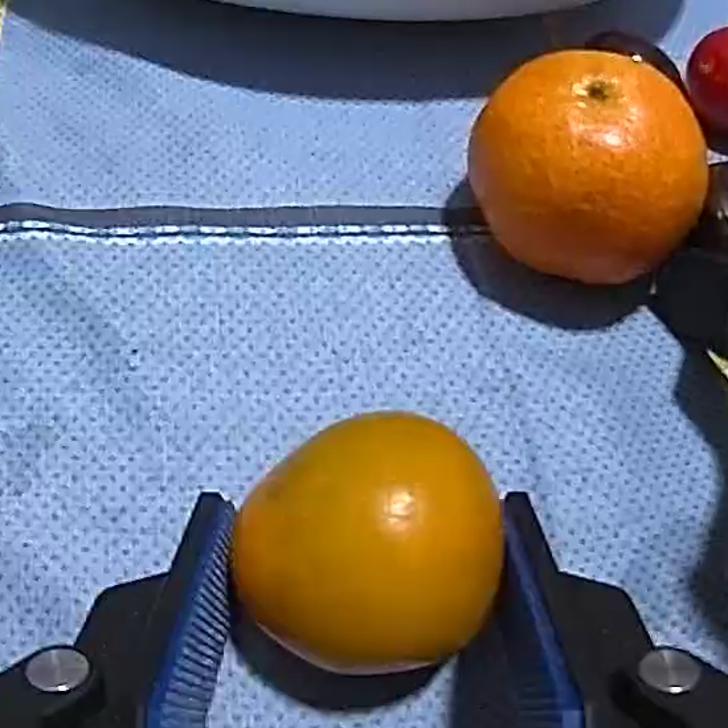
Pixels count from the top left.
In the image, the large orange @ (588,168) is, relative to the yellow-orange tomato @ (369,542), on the right.
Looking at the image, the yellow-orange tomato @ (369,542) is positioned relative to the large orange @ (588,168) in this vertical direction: down.
